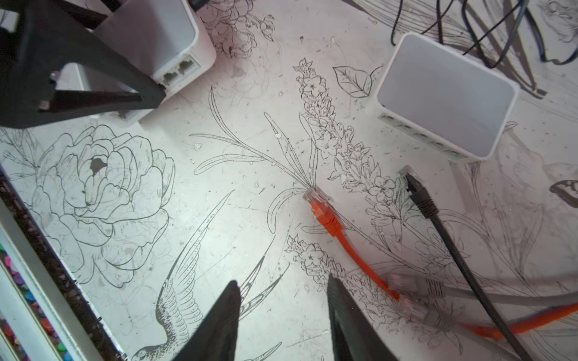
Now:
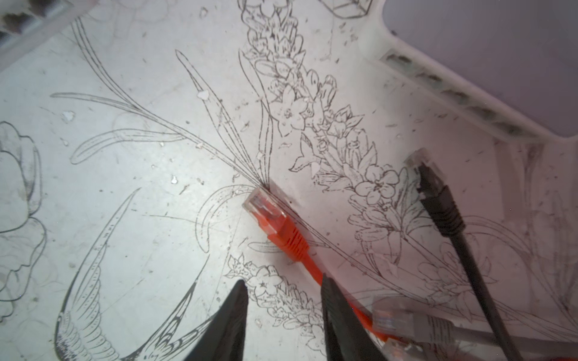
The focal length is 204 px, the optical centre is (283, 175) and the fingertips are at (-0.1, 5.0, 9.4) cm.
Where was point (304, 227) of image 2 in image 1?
[338, 216]
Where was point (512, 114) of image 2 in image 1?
[450, 145]
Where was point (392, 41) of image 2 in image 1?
[382, 109]
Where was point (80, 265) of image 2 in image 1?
[187, 242]
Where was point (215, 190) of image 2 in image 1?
[281, 191]
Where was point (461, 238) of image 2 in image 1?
[436, 218]
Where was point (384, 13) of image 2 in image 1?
[378, 96]
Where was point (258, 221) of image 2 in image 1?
[312, 207]
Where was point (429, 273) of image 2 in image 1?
[423, 249]
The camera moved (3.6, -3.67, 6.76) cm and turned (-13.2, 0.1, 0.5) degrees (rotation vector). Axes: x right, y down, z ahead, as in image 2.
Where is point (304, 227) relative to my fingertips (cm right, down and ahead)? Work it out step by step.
In image 1: (338, 216)
Lens distortion: small
Corrected for the turn = (338, 216) rotated by (13.2, -0.1, -0.5) degrees = (337, 168)
Shift in y = 168 - 227 = -59 px
Pixels from centre = 168 - 175 = -7 px
Depth = (focal length * move down - pixels from centre * move ahead) / shift = (204 * (-3.67) - (-7) * 6.76) / (-59) = (-748.68 - (-47.32)) / (-59) = -701.36 / (-59) = 11.9 cm
Right of the camera ~ 1.2 cm
Down from the camera ~ 2.8 cm
From the fingertips = (right, down, depth) - fingertips = (1.2, 2.8, 11.9) - (-0.1, 5.0, 9.4) = (1.3, -2.2, 2.5) cm
If I closed now, would that point be between the fingertips? no
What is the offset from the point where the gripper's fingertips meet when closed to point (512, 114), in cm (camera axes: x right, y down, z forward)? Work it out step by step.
In image 1: (450, 145)
Lens distortion: small
Corrected for the turn = (450, 145) rotated by (13.2, -0.1, -0.5) degrees = (460, 93)
Shift in x = 460 - 512 = -52 px
Pixels from centre = 460 - 283 = 177 px
Depth = (focal length * move right - pixels from centre * move ahead) / shift = (204 * 3.6 - 177 * 6.76) / (-52) = (734.4 - 1196.52) / (-52) = -462.12 / (-52) = 8.9 cm
Right of the camera ~ 10.0 cm
Down from the camera ~ -2.5 cm
From the fingertips = (right, down, depth) - fingertips = (10.0, -2.5, 8.9) - (-0.1, 5.0, 9.4) = (10.1, -7.5, -0.5) cm
If I closed now, would that point be between the fingertips? no
